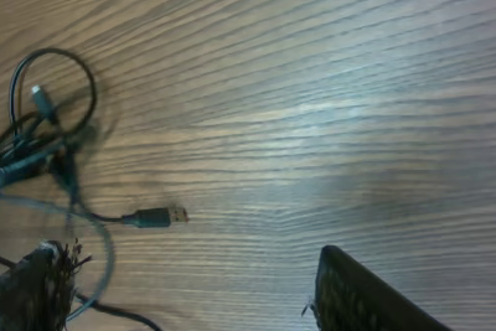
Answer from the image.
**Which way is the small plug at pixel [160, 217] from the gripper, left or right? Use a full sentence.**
Relative to my fingers, the small plug at pixel [160, 217] is on my left.

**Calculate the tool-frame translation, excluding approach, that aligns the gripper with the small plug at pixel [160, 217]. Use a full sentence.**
To line the gripper up with the small plug at pixel [160, 217] in its own frame, it should move 3.3 cm to the left and 13.9 cm down.

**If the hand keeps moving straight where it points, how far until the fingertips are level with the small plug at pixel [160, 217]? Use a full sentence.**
The fingertips would come level with the small plug at pixel [160, 217] after a forward move of 19.2 cm.

